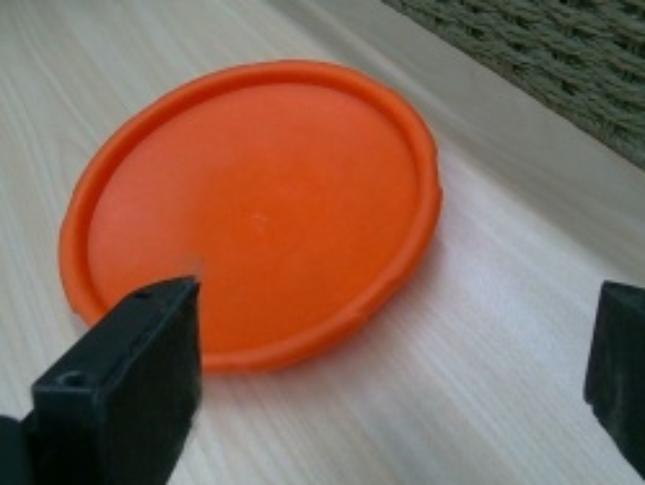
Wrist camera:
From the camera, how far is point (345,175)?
I'd say 0.230 meters.
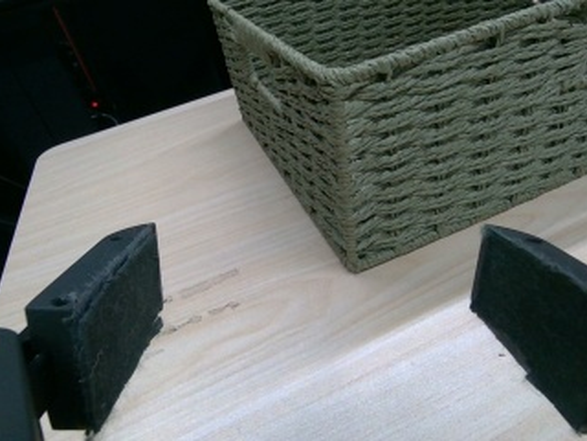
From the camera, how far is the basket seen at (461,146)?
I'd say 0.218 meters.
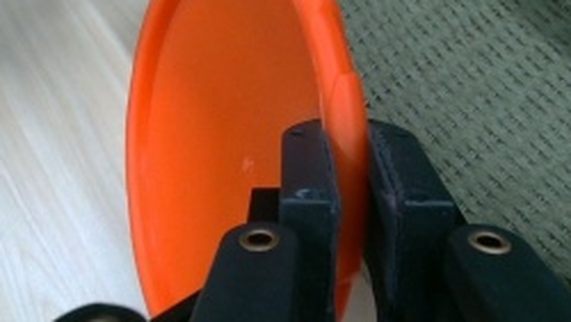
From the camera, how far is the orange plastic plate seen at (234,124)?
I'd say 0.198 meters.
